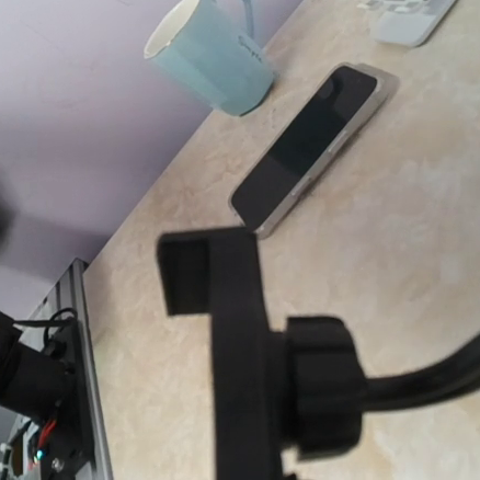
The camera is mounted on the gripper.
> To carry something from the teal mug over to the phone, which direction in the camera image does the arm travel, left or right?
right
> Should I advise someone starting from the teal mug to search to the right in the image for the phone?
yes
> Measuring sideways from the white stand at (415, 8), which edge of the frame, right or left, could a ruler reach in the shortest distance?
right
